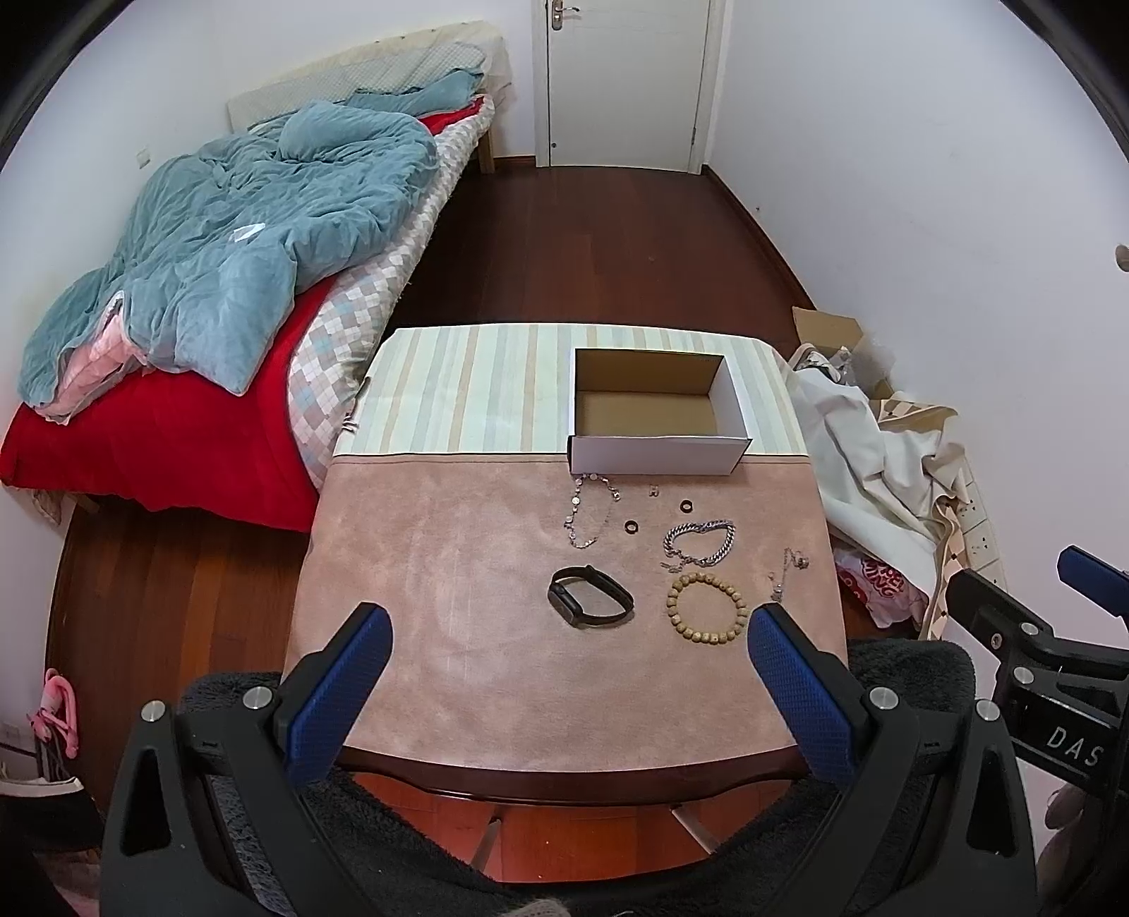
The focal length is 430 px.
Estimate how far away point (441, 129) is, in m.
1.142
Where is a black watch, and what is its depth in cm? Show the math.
Pixel: (562, 599)
Opposite edges: (548, 599), (628, 592)
Size in the image = sqrt((628 - 548)^2 + (599 - 592)^2) = 80 px
Actual size: about 7.3 cm
Depth = focal length * actual size / size in the image = 430 * 7.3 / 80 = 39.2 cm
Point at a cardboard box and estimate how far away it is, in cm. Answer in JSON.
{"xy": [644, 412], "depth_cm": 50.5}
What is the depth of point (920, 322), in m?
0.733
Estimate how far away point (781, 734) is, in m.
0.322
